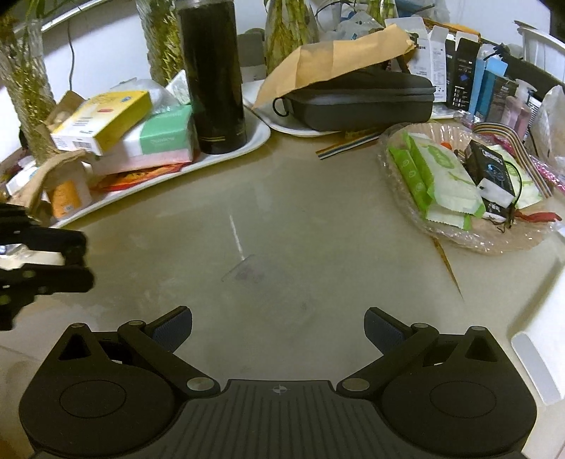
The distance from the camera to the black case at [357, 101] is 263 millimetres.
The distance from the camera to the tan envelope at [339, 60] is 245 millimetres.
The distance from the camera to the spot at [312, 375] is 147 millimetres.
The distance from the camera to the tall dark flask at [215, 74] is 239 millimetres.
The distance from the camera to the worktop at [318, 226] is 227 millimetres.
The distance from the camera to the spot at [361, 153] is 302 millimetres.
